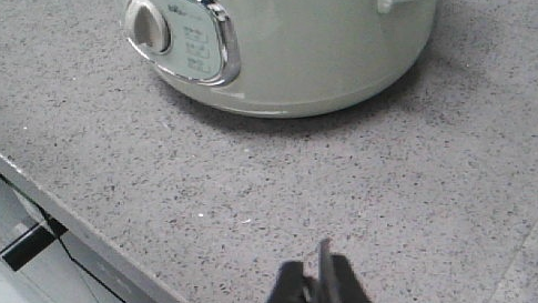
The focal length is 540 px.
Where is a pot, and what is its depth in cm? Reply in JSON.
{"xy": [256, 36], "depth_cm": 33.8}
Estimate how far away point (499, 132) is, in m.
0.410
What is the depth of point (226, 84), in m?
0.367
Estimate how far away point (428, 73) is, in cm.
45.7
